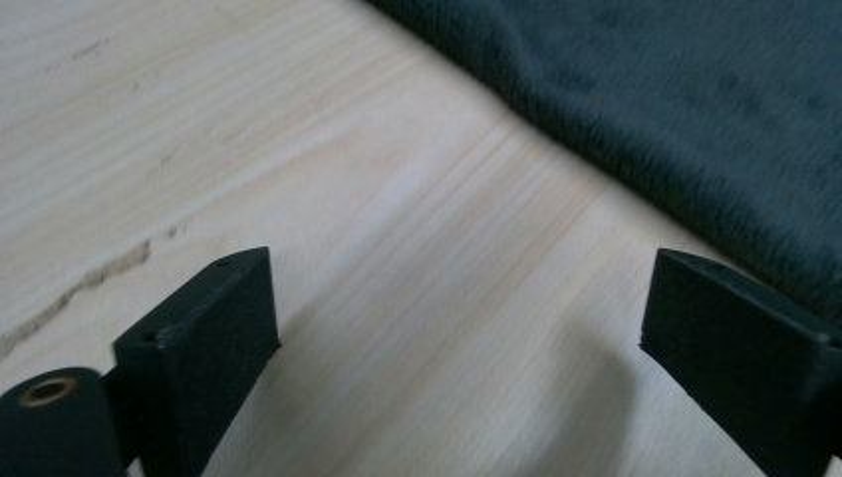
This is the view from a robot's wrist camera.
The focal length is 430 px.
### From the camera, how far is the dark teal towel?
The depth is 0.14 m.

